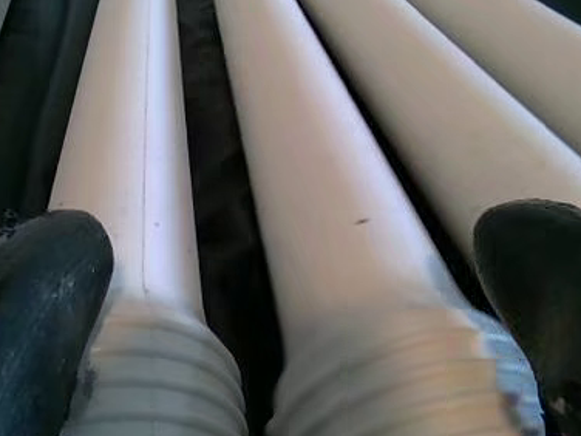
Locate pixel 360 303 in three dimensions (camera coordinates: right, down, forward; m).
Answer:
(0.012, 0.014, 0.106)

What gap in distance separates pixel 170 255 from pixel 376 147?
0.061m

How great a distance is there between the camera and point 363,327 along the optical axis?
0.100 meters

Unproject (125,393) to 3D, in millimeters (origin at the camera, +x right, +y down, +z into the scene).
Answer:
(-23, 25, 87)

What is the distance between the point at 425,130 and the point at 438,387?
85mm

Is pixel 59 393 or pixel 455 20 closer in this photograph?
pixel 59 393

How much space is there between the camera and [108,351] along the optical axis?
9.1 cm

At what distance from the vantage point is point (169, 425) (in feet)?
0.285

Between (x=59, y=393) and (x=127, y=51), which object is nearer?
(x=59, y=393)

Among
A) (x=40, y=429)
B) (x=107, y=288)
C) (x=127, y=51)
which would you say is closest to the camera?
(x=40, y=429)

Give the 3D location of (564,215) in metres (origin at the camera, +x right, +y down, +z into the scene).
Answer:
(0.038, 0.000, 0.087)

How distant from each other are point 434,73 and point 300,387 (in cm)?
10.4

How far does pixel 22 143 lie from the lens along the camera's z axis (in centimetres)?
18.9

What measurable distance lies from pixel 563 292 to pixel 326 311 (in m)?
0.041

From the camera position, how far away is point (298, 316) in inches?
4.59

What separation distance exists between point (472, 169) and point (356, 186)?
27mm

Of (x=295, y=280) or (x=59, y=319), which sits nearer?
(x=59, y=319)

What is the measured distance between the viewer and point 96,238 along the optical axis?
0.298ft

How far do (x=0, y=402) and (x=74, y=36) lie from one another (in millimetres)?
211

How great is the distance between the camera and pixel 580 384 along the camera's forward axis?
2.90 inches

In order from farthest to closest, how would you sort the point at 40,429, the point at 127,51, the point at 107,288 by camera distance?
the point at 127,51
the point at 107,288
the point at 40,429

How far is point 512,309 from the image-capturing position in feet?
0.298

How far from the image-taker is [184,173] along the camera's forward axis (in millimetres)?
157
